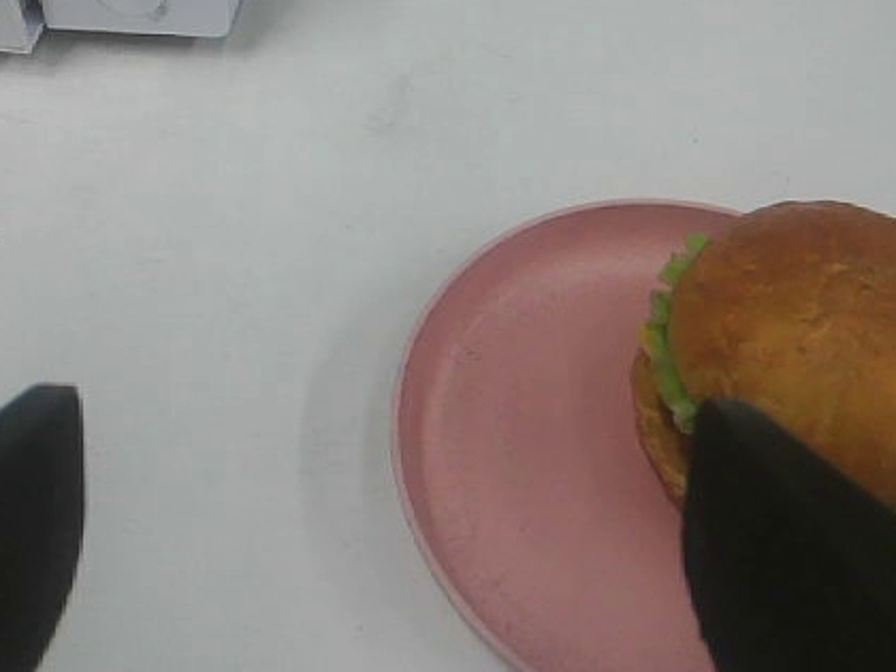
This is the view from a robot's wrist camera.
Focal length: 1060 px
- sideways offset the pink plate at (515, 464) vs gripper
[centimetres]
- Right by 4.6 centimetres.
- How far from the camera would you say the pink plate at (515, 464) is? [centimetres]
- 37.7 centimetres.
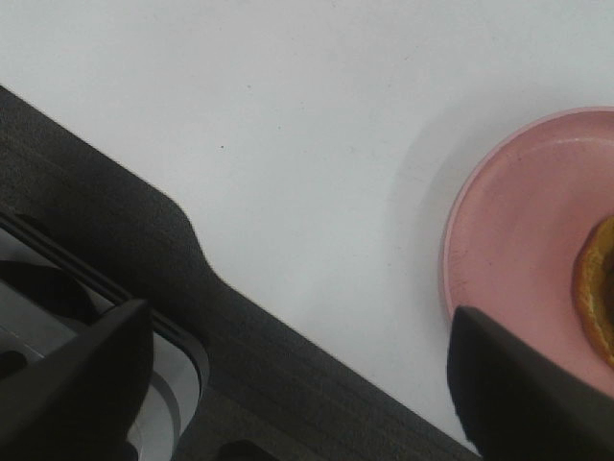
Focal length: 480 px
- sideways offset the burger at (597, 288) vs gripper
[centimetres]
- Right by 17.3 centimetres.
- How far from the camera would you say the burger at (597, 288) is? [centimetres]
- 28.5 centimetres.
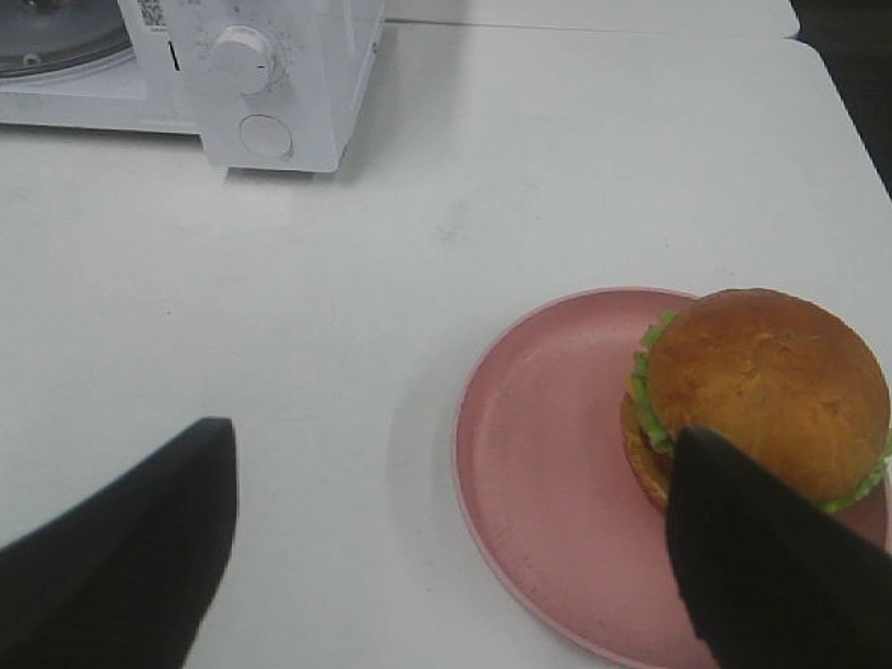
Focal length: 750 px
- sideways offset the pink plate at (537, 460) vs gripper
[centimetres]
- Right by 4.3 centimetres.
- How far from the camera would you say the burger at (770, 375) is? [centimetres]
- 28.6 centimetres.
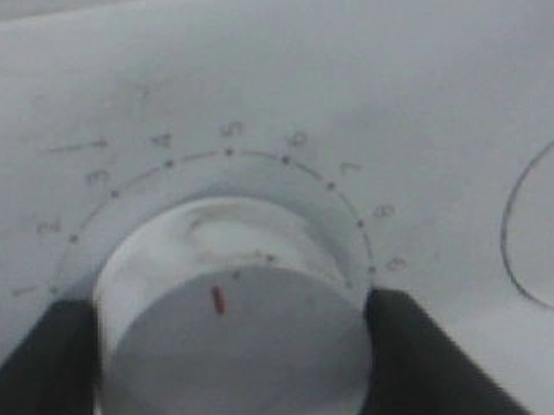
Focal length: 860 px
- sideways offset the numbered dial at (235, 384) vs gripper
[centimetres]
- Right by 0.2 centimetres.
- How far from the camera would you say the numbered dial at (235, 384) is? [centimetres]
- 10.7 centimetres.
